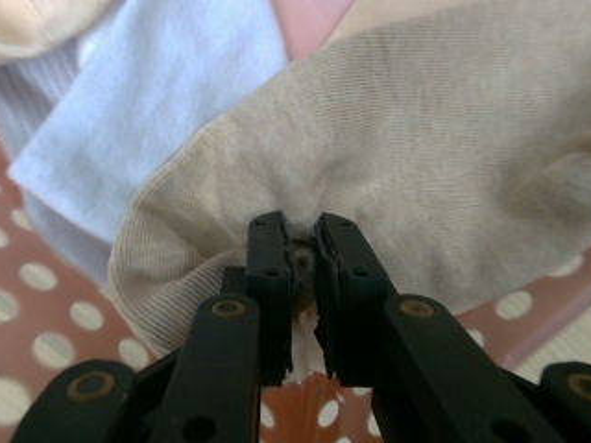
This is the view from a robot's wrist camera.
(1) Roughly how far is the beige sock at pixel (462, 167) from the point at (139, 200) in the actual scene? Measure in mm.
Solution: 76
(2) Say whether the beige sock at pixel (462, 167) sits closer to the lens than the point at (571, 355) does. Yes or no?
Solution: yes
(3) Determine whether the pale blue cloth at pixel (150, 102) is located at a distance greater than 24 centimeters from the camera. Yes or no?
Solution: no
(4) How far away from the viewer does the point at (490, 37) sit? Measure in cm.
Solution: 10.8
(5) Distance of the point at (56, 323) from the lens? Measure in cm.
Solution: 8.6
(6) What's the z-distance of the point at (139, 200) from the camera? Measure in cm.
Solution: 8.5
